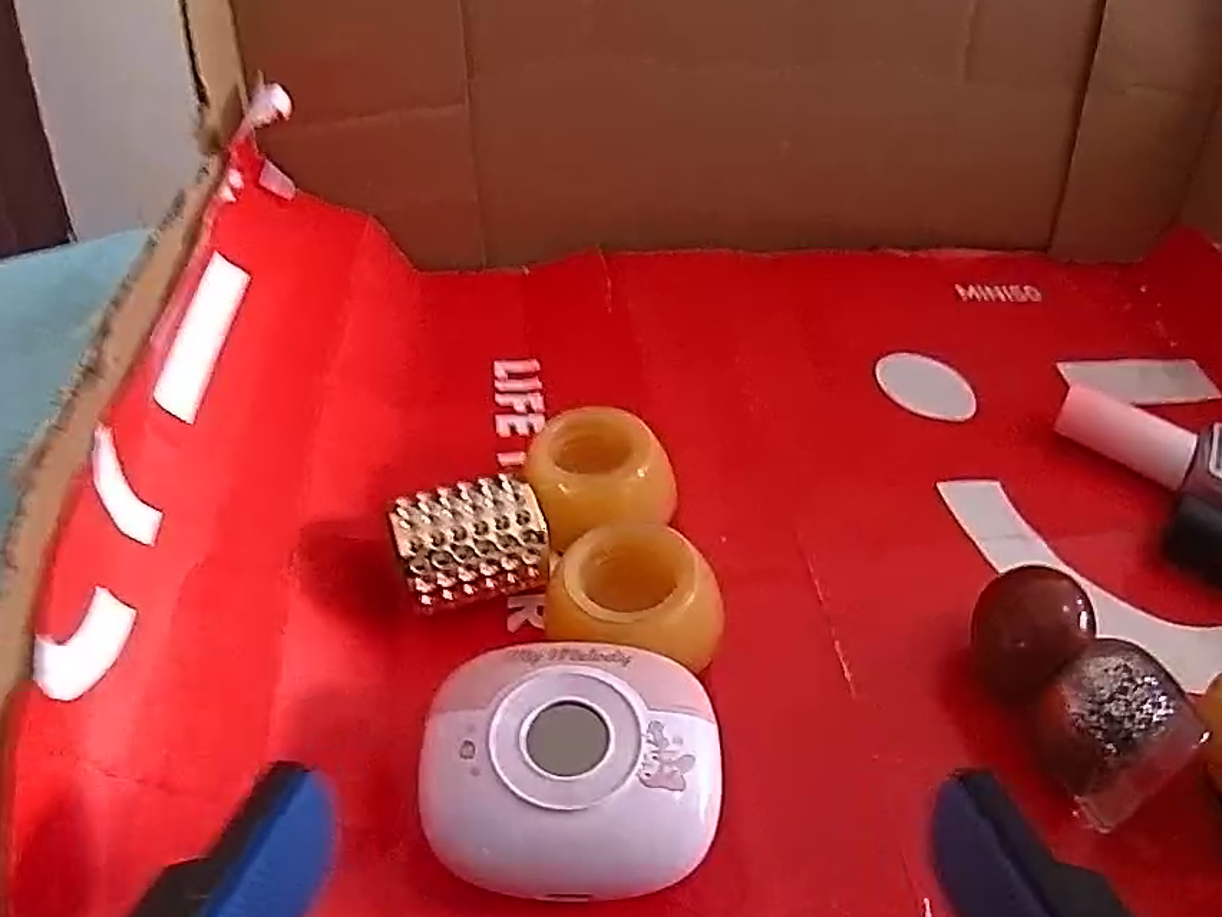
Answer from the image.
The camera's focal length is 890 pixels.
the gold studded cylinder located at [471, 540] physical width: 3.0 cm
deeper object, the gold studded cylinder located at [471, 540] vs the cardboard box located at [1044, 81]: The cardboard box
